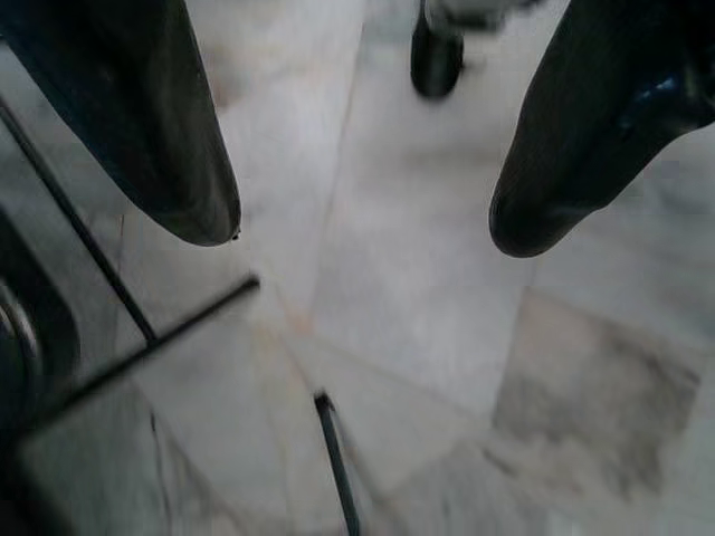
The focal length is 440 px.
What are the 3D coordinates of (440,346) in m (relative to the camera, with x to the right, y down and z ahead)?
(0.127, 0.114, 0.700)

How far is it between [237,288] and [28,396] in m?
0.341

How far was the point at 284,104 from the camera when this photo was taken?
64.6cm

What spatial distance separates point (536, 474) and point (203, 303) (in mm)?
610

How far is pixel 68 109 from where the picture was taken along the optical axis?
0.061 meters

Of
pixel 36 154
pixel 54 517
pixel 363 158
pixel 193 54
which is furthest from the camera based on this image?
pixel 54 517

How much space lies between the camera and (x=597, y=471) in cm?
72.6

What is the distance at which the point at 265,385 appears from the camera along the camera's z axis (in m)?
0.731

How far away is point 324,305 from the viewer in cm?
69.8

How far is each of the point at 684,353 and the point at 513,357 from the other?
263 mm

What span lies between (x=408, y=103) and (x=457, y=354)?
0.386 m

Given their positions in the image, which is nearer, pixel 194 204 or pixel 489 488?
pixel 194 204

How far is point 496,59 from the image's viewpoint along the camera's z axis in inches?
24.81

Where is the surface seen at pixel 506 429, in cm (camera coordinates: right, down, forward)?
(23.8, 25.1, 71.8)

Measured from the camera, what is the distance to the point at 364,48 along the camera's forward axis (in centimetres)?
62.6

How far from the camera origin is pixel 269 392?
733 mm

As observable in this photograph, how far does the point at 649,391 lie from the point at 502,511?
30.9 centimetres

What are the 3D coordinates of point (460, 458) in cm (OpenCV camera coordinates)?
(16.6, 30.3, 73.0)

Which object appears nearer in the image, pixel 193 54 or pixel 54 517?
pixel 193 54

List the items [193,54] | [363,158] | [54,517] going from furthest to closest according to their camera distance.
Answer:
[54,517]
[363,158]
[193,54]

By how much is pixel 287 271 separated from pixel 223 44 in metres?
0.341

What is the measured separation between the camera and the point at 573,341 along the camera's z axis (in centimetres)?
69.1

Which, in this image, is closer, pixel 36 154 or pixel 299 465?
pixel 36 154
